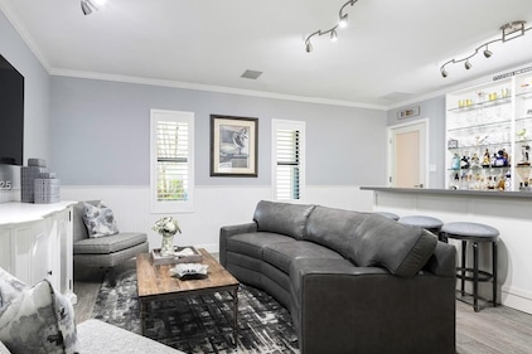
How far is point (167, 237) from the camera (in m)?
2.938
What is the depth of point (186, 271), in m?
2.381
